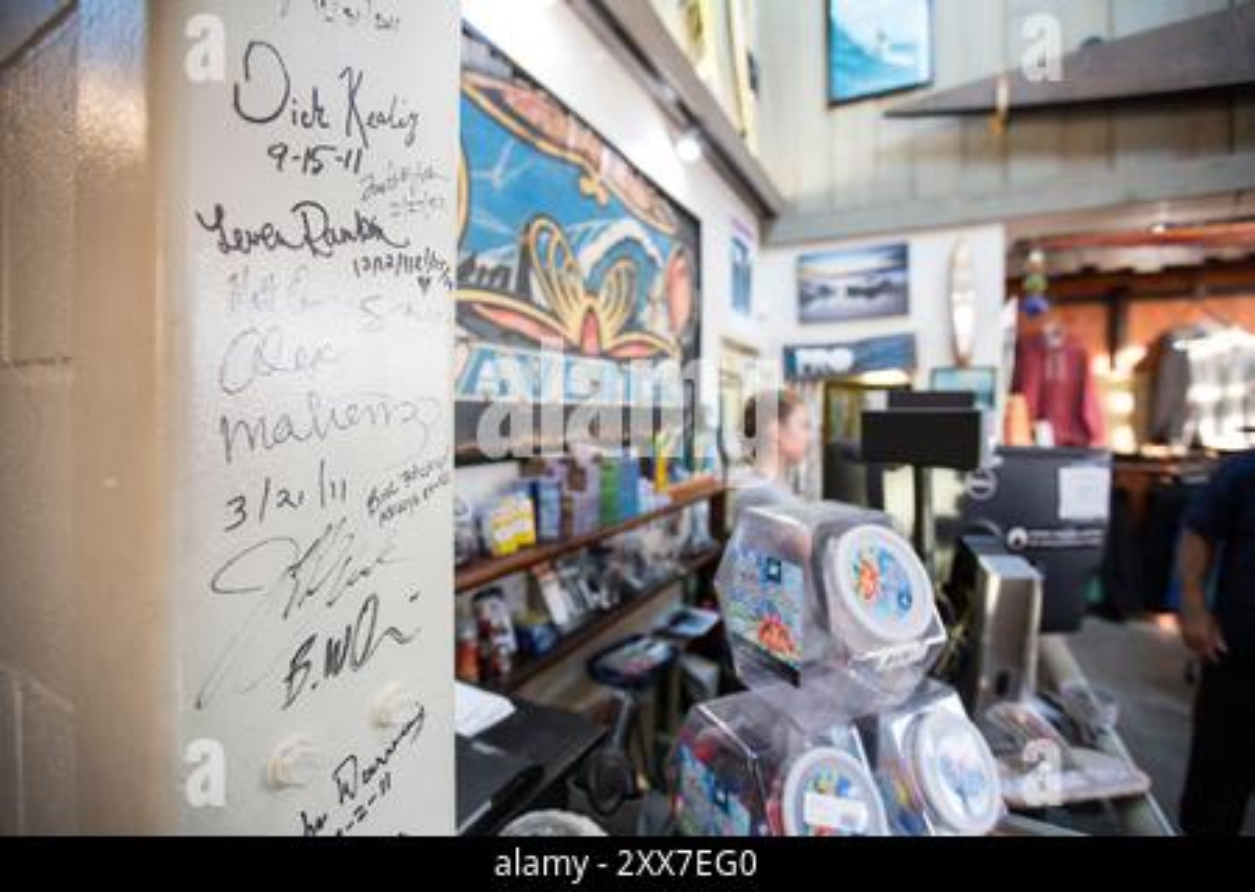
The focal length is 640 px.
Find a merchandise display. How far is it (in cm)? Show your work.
Pixel: (832, 692)
Edges: (799, 508), (857, 834)
Size in the image = sqrt((857 - 799)**2 + (834 - 508)**2) = 331 px
True size ~ 42.9 cm
Depth = focal length * true size / size in the image = 640 * 42.9 / 331 = 82.9 cm
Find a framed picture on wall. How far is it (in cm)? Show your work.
Pixel: (561, 274)
Edges: (478, 34), (606, 447)
Size in the image = sqrt((606 - 478)**2 + (447 - 34)**2) = 432 px
True size ~ 123.9 cm
Depth = focal length * true size / size in the image = 640 * 123.9 / 432 = 183.6 cm
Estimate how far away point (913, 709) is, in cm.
85.3
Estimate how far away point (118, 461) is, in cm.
69.2
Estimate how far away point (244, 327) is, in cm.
67.7
